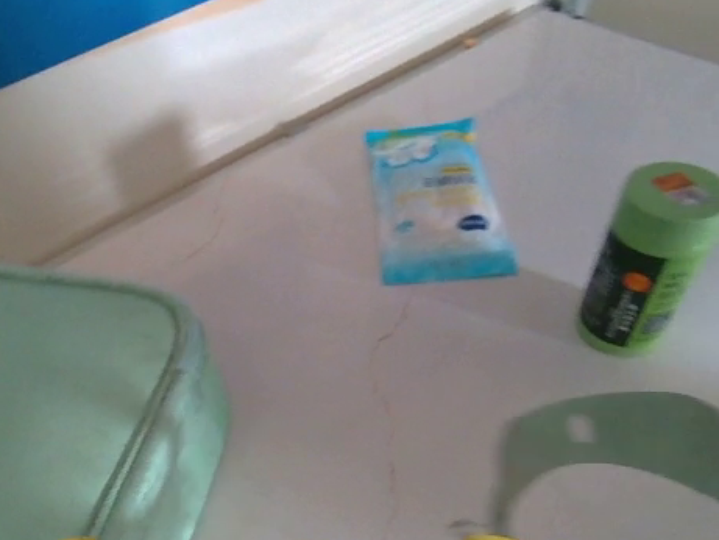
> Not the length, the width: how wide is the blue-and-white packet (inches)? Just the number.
3.4
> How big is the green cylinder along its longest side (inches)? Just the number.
4.4
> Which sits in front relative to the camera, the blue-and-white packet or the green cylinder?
green cylinder
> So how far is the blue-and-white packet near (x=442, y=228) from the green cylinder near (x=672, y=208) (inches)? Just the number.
6.6
